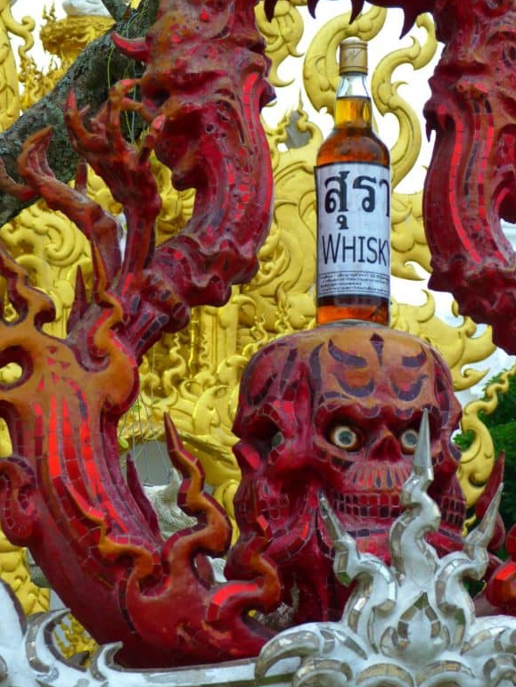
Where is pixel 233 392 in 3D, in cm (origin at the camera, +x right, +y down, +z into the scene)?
(-7, 14, 548)

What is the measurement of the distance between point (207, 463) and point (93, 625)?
2711 mm

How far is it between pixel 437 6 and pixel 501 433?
5.91 metres

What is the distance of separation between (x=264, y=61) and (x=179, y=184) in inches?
9.0

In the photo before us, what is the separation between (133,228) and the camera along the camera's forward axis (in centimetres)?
283

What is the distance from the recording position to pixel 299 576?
2781mm

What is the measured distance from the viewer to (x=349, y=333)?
285 centimetres

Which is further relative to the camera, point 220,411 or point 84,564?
point 220,411

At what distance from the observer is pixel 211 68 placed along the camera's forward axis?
2.88 meters

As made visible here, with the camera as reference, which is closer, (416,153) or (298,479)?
(298,479)

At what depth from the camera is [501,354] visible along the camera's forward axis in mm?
8266

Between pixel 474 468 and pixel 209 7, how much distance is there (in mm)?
2746

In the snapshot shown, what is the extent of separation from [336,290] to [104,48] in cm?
69

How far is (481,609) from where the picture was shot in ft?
9.35

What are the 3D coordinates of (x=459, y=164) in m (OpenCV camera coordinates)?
(0.31, -0.28, 2.98)

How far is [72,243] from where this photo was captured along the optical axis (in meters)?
5.48

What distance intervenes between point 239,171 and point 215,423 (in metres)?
2.59

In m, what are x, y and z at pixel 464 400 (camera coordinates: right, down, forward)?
(0.93, 0.26, 8.69)

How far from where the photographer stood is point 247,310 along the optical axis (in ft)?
18.5

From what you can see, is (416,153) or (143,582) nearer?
(143,582)

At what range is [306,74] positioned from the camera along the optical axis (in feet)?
18.9
